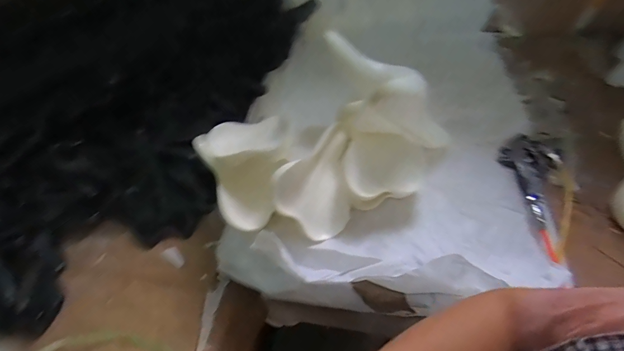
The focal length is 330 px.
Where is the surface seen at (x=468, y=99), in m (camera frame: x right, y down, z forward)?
(0.381, -0.185, 0.812)

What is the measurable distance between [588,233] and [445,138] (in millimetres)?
308

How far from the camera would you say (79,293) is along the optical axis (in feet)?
2.376

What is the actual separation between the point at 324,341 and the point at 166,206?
766 millimetres

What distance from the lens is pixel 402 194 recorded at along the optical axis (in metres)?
0.671

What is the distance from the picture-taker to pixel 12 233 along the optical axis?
0.713 meters

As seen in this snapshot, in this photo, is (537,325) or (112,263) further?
(112,263)

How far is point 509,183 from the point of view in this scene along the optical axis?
0.682 metres

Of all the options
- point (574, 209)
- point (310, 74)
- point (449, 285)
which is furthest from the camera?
point (310, 74)

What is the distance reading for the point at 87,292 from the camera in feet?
2.384

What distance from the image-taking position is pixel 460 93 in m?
0.817

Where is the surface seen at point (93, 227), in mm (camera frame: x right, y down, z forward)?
(-508, 121, 776)

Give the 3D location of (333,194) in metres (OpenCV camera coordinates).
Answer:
(0.042, 0.036, 0.649)

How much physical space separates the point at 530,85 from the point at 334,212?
607mm

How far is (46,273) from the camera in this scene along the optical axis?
28.33 inches

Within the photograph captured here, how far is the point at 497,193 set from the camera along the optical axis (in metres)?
0.676

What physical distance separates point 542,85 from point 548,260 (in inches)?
18.45

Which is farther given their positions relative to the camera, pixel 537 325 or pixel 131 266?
pixel 131 266

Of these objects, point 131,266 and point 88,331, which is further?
point 131,266

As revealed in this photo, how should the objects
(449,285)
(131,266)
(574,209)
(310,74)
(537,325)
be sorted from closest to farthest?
(537,325) → (449,285) → (574,209) → (131,266) → (310,74)

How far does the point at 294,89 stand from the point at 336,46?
24.0cm

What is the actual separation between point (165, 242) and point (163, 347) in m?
0.218

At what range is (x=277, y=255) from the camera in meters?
0.583
